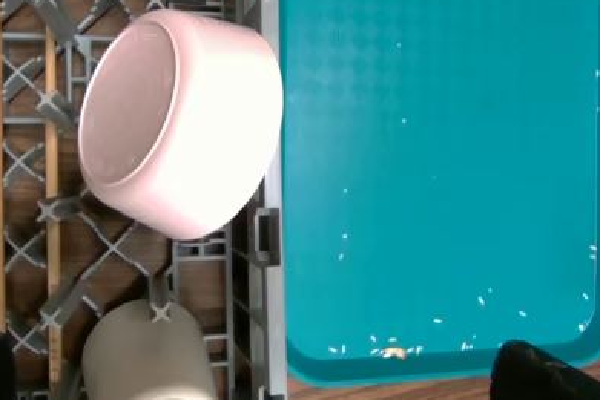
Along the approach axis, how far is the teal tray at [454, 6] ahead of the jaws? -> Roughly 33.5 cm.
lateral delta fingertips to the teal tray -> Right by 15.4 cm.
